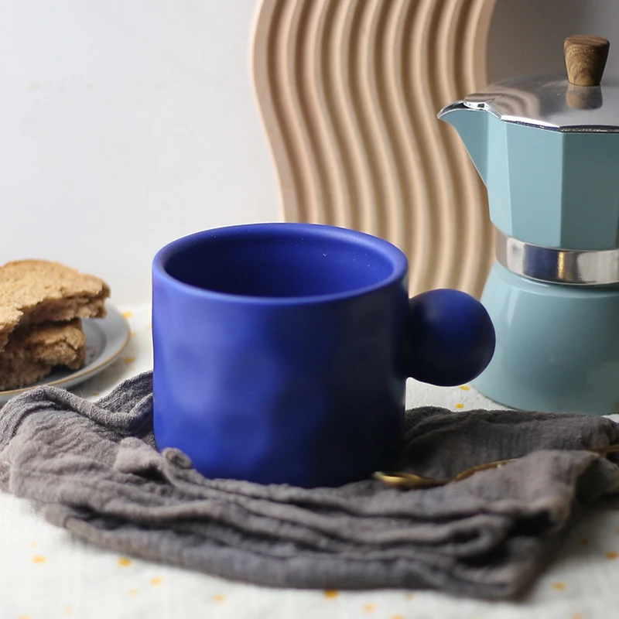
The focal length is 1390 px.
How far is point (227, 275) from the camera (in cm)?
54.4
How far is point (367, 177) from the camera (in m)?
0.71
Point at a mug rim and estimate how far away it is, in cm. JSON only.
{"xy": [282, 227], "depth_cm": 54.5}
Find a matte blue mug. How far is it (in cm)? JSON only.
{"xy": [299, 351], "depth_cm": 48.2}
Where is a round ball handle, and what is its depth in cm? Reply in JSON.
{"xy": [448, 337], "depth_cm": 51.3}
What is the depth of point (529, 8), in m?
0.71
